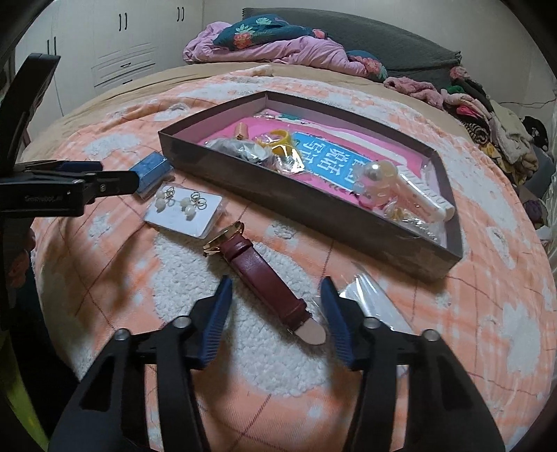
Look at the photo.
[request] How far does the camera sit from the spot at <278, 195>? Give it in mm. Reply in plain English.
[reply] The picture puts the spot at <278, 195> at a depth of 162 mm.
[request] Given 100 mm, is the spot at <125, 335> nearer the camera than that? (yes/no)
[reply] Yes.
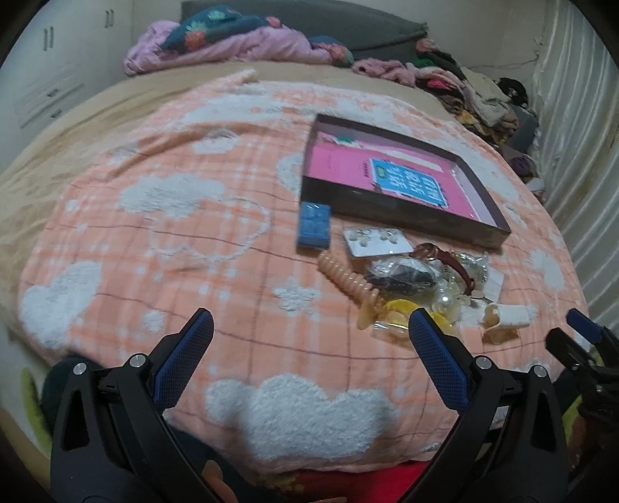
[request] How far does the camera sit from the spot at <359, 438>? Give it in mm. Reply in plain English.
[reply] The picture puts the spot at <359, 438> at a depth of 150 mm.
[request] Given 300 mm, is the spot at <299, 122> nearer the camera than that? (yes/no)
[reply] No.
